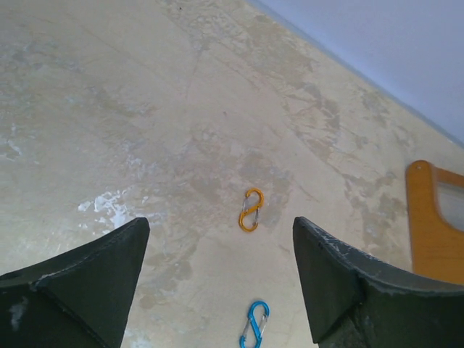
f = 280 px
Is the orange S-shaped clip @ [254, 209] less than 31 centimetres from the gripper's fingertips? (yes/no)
yes
